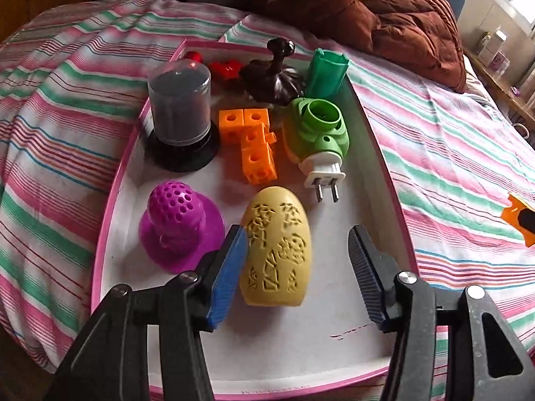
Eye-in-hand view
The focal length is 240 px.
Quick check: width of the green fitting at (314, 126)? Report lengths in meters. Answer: 0.049
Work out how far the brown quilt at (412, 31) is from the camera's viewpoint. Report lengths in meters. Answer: 0.403
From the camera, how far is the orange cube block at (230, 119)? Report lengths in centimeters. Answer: 18.6
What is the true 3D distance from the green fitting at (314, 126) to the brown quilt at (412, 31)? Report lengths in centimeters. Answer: 39.8
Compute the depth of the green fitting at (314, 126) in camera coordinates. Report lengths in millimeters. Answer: 176
